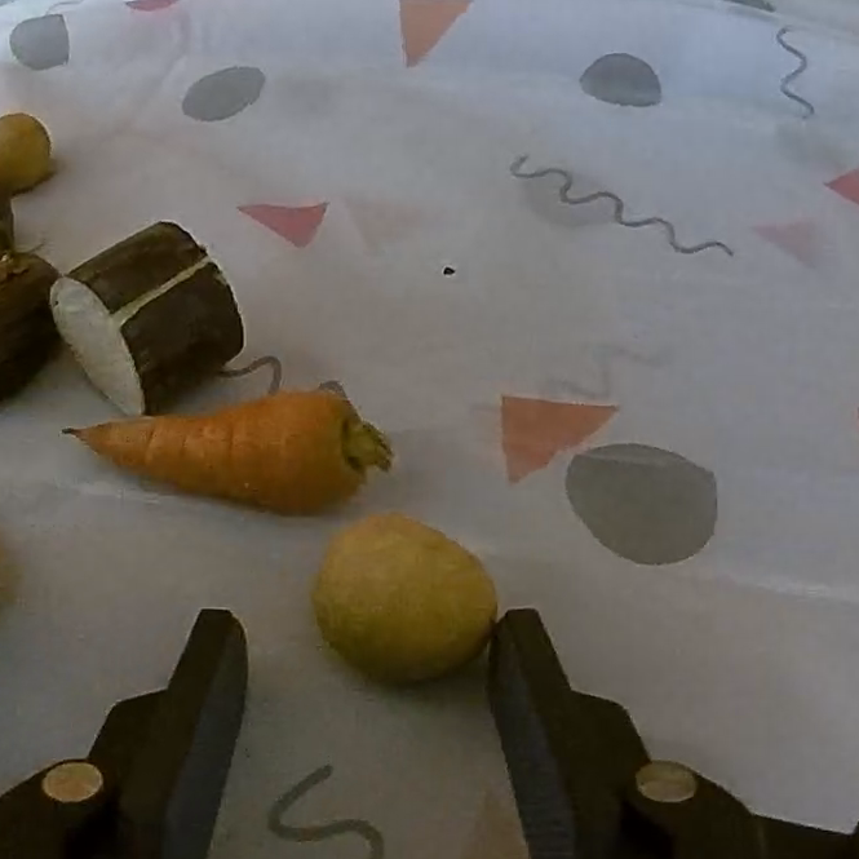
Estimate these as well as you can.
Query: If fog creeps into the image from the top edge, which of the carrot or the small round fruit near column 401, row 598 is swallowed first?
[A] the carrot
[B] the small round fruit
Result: A
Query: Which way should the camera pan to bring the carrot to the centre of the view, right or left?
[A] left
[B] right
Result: A
